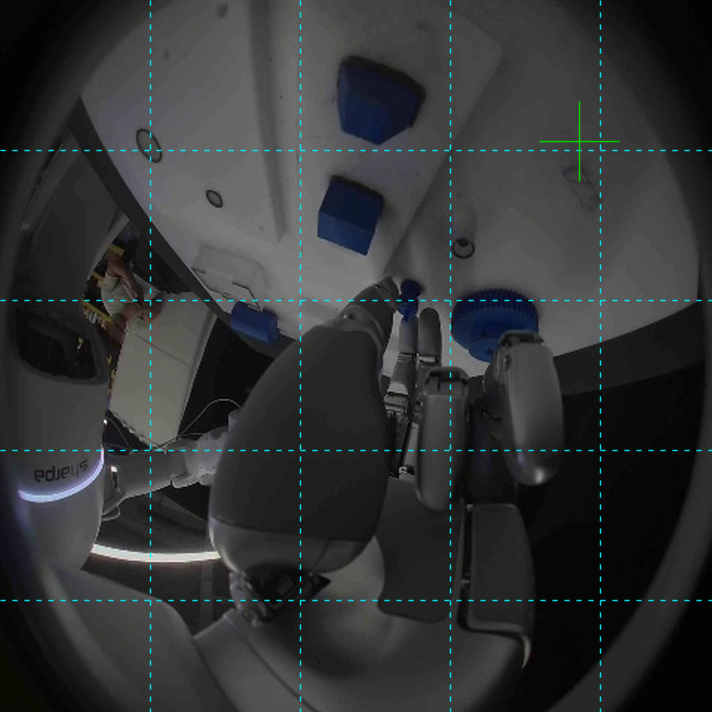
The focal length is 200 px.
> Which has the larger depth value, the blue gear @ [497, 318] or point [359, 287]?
point [359, 287]
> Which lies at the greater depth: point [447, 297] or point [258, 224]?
point [447, 297]
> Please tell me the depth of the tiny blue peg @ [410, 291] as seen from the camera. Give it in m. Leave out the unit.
0.124
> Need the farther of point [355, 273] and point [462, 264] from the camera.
point [355, 273]
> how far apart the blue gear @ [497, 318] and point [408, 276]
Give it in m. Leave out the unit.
0.060
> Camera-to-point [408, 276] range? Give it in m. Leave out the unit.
0.122
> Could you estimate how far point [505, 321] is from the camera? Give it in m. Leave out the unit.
0.103
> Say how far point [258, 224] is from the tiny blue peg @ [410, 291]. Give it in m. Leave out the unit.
0.098
